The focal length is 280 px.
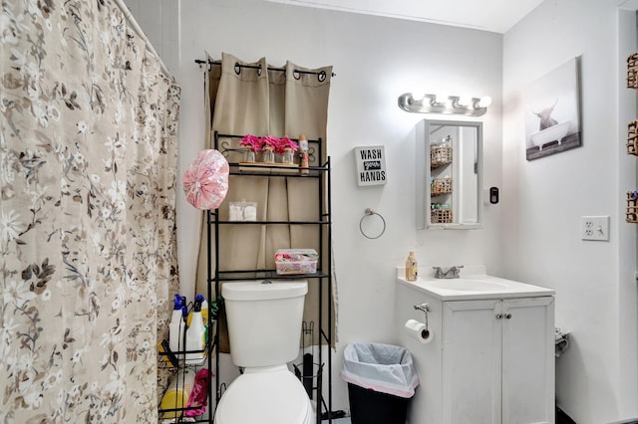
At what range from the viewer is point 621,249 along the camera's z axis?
1302 millimetres

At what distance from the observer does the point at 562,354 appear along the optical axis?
1.55 m

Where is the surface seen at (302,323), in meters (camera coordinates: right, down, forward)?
(-0.10, 0.66, 1.65)

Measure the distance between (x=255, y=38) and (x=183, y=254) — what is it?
1.36 m

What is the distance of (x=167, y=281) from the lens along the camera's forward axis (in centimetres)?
140

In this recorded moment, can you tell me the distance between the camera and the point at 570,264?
5.03 ft

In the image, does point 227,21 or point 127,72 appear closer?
point 127,72

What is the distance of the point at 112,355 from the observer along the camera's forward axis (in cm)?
82

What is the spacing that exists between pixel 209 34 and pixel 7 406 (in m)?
1.80

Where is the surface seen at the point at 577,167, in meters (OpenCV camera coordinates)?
(1.39, -0.24, 1.50)

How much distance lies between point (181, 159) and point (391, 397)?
175cm

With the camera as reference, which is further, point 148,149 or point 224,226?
point 224,226

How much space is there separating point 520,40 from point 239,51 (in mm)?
1846

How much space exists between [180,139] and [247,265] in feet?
2.71

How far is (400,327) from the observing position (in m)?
1.79

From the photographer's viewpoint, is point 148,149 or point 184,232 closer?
point 148,149

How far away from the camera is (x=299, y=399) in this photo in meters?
1.16

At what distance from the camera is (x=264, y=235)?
5.33 ft

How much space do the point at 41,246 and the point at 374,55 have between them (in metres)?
1.91

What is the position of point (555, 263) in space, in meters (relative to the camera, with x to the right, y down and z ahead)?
(1.37, 0.30, 1.62)

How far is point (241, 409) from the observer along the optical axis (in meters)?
1.09
